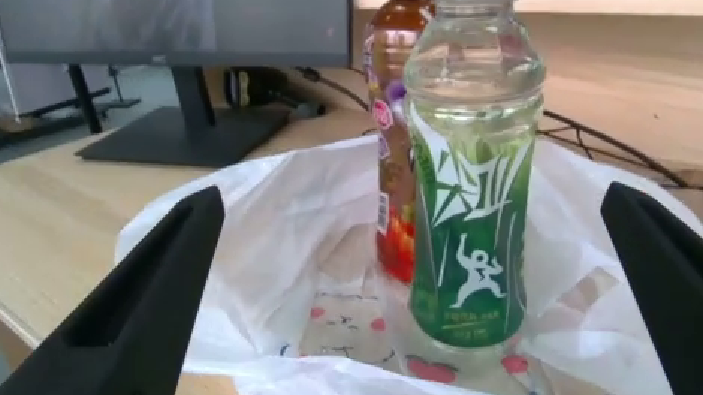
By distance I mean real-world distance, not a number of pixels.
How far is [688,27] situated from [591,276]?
31.4 cm

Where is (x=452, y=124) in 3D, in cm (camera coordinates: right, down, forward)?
(4.2, -3.0, 20.6)

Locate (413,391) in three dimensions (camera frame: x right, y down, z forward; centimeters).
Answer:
(2.6, 8.0, 19.8)

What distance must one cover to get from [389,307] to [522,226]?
112 millimetres

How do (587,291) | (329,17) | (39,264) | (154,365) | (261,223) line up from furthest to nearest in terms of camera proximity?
(329,17) > (39,264) > (261,223) > (587,291) > (154,365)

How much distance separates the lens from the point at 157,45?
1.963 feet

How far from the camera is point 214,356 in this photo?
0.768 feet

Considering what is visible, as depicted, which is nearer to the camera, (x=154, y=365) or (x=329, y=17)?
(x=154, y=365)

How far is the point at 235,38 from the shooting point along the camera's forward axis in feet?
1.84

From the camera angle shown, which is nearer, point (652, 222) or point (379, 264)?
point (652, 222)

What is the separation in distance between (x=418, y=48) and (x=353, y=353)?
17.3 cm

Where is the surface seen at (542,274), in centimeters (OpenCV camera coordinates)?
(10.9, 4.4, 27.4)

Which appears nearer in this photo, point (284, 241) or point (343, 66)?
point (284, 241)

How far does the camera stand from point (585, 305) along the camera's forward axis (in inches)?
9.98

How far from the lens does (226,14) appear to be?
55.8 centimetres

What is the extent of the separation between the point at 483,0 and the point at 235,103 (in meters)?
0.59

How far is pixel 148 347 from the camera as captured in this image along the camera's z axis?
8.2cm

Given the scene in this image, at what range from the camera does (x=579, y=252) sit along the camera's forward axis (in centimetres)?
26.1

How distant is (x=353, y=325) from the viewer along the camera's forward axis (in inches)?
12.12

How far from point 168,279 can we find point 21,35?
0.72 m

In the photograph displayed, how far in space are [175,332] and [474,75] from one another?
0.15 m

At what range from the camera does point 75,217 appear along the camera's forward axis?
505 mm

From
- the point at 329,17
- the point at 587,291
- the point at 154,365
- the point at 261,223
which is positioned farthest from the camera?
the point at 329,17
